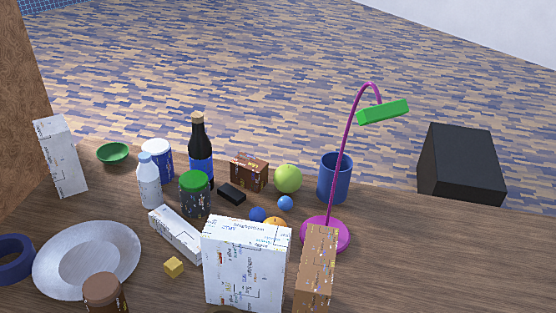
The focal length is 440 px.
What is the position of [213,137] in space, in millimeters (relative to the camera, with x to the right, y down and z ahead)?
(-361, -107, 2477)

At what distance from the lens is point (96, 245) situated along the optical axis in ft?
3.357

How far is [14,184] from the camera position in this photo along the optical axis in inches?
48.39

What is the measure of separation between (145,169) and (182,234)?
0.184 metres

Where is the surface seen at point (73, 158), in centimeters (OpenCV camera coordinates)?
(-50.2, 0.4, 109.9)

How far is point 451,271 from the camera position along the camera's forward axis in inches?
39.93

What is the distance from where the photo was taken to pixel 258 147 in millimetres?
2425

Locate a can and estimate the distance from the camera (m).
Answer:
(161, 158), 1.145 m

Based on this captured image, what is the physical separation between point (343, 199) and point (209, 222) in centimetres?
46.4

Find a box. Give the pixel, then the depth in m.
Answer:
(177, 232), 1.016 m

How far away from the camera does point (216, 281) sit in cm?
86.9

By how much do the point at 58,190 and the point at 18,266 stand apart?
0.806ft

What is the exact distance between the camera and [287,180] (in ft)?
3.781

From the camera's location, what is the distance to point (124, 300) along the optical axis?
85.7cm

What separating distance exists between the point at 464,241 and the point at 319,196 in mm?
382

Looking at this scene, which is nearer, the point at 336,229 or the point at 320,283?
the point at 320,283

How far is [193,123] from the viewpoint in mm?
1068

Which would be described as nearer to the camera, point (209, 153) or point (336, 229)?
point (336, 229)

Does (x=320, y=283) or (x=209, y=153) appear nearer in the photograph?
(x=320, y=283)
